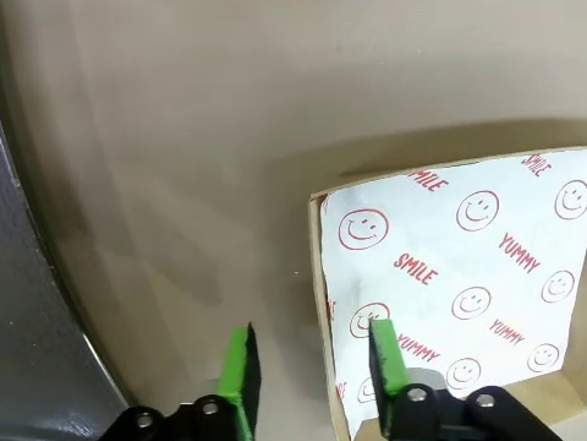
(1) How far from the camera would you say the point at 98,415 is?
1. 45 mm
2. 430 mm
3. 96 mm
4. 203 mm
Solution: 4
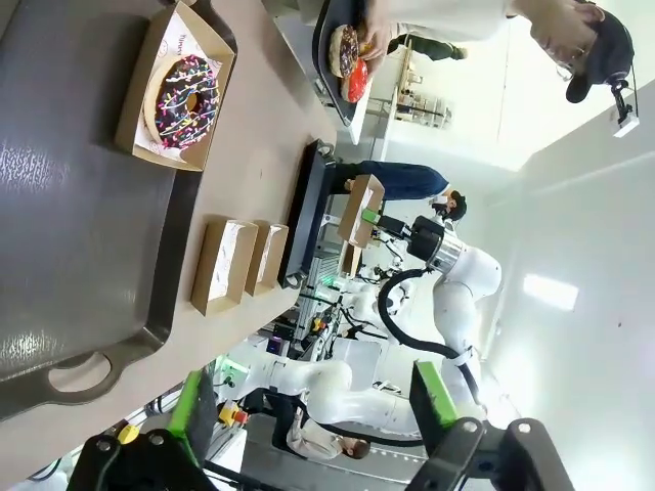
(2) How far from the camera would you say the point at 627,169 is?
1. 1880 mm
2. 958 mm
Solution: 1
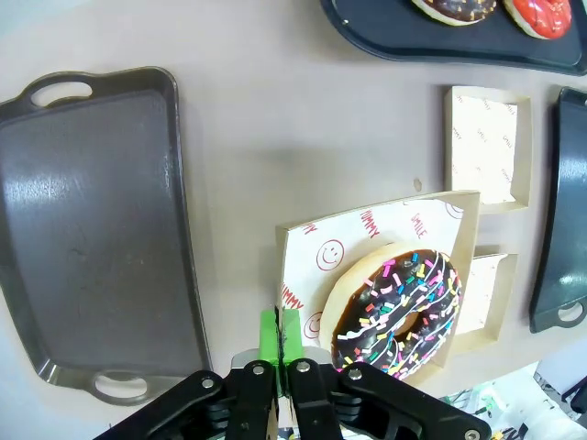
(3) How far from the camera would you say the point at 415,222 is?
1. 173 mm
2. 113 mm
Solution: 1
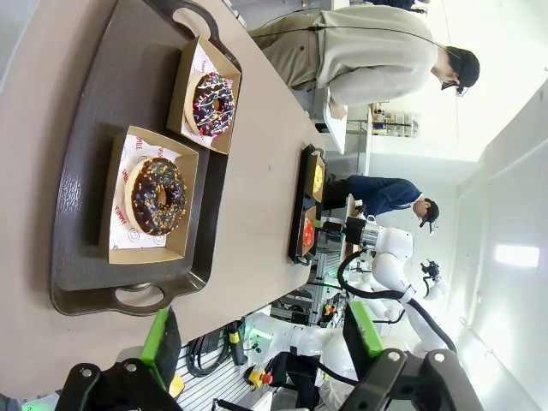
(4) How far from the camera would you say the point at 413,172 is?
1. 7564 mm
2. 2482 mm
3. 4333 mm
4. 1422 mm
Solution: 3
